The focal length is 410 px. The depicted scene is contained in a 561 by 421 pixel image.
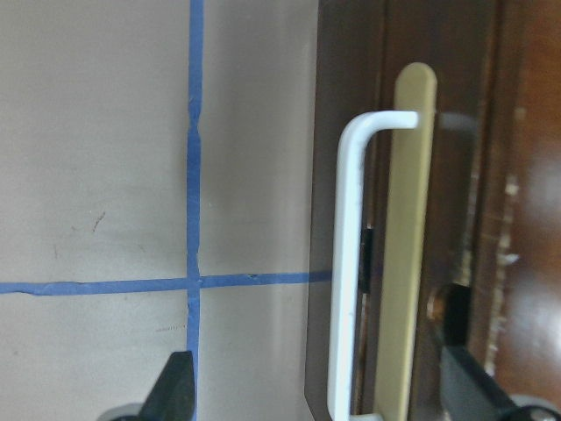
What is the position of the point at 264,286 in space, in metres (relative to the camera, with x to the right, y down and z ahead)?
(-0.017, 0.066, 0.348)

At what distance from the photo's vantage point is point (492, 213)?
144mm

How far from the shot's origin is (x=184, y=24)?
0.29m

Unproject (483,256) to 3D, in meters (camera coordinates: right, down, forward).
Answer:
(0.073, 0.017, 0.148)

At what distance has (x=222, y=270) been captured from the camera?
336 millimetres

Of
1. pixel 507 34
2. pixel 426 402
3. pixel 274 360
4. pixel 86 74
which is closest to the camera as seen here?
pixel 507 34

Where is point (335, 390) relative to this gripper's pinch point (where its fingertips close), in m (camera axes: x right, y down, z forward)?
(0.014, 0.034, 0.047)

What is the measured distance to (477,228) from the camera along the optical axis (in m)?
0.15

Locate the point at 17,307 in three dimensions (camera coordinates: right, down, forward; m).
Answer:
(-0.202, 0.074, 0.305)

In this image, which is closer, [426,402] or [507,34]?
[507,34]

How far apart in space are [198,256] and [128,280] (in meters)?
0.06

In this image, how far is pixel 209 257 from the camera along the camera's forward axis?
0.33m

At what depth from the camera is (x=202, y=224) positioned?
324mm

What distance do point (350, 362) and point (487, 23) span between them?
16.1 cm

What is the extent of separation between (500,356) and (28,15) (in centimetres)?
33.3

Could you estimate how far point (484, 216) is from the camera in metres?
0.15

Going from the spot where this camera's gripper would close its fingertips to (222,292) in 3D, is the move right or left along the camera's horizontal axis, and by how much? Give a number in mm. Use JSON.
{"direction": "left", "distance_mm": 64}

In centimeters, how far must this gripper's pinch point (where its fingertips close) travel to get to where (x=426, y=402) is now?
6.1

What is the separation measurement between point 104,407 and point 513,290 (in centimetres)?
33.0

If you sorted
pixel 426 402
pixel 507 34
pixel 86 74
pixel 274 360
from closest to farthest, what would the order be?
pixel 507 34, pixel 426 402, pixel 86 74, pixel 274 360

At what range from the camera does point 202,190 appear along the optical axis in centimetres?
31.9

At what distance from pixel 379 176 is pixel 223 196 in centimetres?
15.7

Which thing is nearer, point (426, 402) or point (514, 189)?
point (514, 189)

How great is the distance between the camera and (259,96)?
0.31 m

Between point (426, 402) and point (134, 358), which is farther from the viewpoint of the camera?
point (134, 358)

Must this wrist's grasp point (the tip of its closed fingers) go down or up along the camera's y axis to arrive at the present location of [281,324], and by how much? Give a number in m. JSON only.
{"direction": "down", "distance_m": 0.044}

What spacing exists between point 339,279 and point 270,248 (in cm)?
15.5
